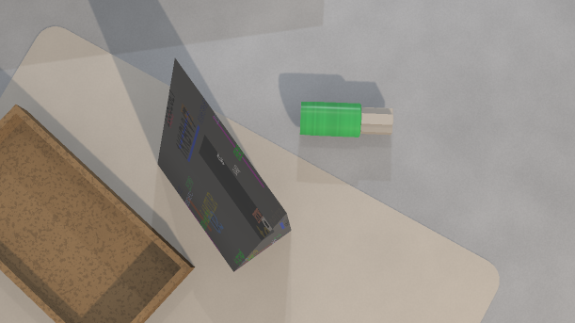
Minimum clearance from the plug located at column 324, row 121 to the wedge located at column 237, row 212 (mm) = 30
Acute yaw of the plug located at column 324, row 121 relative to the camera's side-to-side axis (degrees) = 2
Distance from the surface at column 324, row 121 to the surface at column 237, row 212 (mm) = 84
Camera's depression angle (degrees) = 83
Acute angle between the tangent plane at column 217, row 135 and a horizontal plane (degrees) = 75
